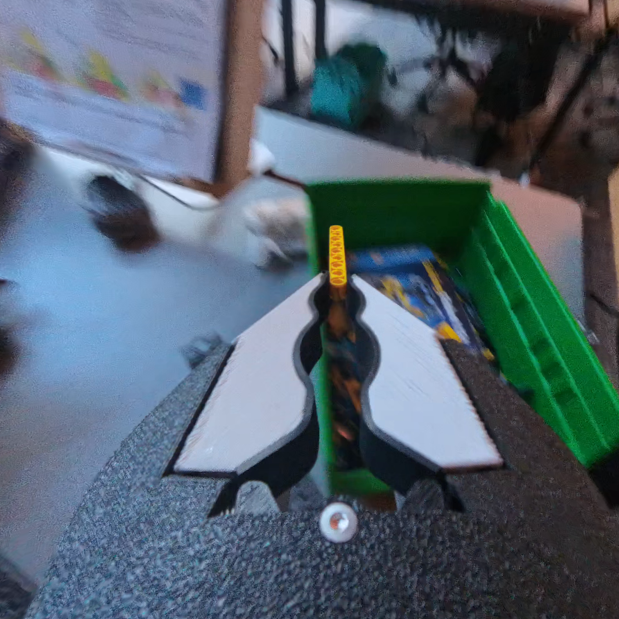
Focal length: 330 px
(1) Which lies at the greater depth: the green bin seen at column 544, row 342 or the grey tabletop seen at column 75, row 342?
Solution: the grey tabletop
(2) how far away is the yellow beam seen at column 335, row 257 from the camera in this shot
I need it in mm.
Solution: 144 millimetres
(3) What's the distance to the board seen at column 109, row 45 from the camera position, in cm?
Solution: 37.1 centimetres
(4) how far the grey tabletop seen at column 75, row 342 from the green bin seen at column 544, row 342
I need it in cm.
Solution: 45.3 centimetres
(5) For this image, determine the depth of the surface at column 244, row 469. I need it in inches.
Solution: 2.5 inches
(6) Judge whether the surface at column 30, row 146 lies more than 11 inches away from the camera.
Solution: yes
